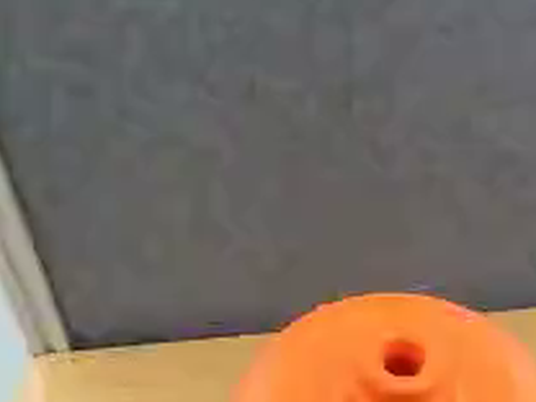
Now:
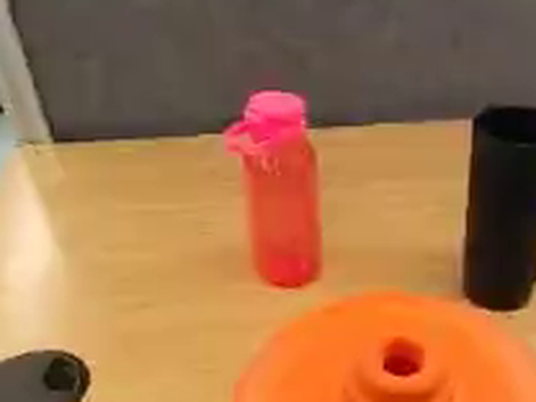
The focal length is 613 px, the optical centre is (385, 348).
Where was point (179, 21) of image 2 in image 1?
[213, 227]
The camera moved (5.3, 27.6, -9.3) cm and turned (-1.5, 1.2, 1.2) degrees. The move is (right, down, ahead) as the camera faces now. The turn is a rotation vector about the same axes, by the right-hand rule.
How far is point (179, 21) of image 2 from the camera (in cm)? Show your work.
Same point in image 1: (213, 227)
Lens distortion: small
Without the rotation = (213, 227) rotated by (1.5, -1.2, -1.2) degrees = (195, 213)
Shift in y = 213 − 21 = 192 px
Pixels from centre = 213 − 348 = -135 px
Depth = (focal length × move down − pixels from centre × move ahead) ÷ shift = (613 × 27.6 − (-135) × (-9.3)) ÷ 192 = (16918.8 − 1255.5) ÷ 192 = 15663.3 ÷ 192 = 81.6 cm
